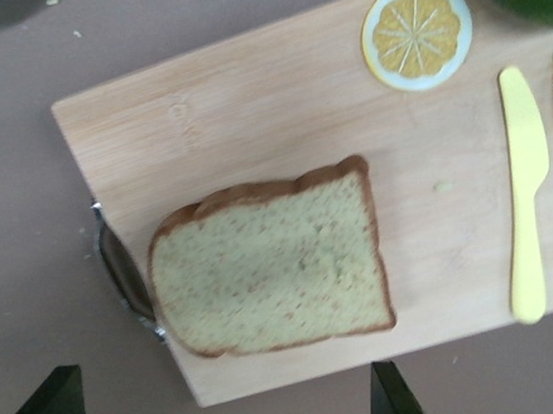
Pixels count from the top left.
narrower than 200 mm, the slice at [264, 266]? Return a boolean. true
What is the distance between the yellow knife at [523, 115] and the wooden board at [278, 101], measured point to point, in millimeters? 141 mm
